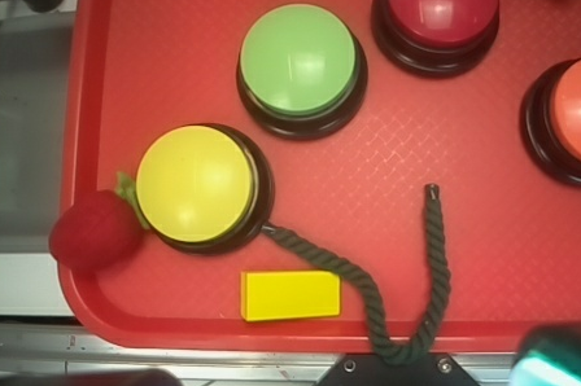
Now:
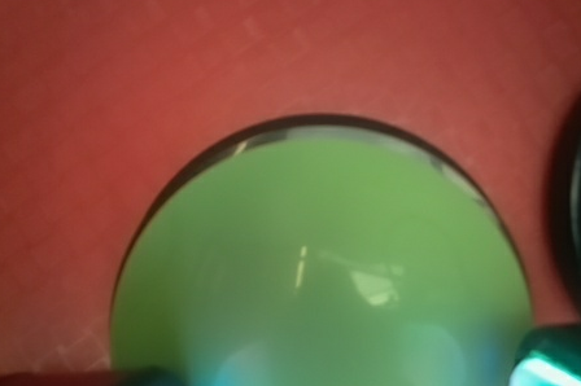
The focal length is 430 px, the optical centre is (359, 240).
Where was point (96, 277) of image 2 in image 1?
[225, 84]
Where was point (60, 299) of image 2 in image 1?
[214, 94]
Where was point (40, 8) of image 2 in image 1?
[193, 6]
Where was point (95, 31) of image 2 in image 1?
[213, 10]
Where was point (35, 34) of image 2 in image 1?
[193, 14]
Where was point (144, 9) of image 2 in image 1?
[228, 0]
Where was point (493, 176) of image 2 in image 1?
[352, 27]
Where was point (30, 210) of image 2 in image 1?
[200, 67]
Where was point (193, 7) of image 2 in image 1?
out of view
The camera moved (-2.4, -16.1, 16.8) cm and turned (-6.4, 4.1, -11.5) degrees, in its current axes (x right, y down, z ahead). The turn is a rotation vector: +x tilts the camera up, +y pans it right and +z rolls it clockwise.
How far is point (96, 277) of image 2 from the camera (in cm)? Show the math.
In image 1: (225, 84)
Lens distortion: too large to triangulate
Depth by eye ≈ 9.4 cm
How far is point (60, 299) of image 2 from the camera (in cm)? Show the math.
In image 1: (214, 94)
Lens distortion: too large to triangulate
Depth by eye ≈ 9.3 cm
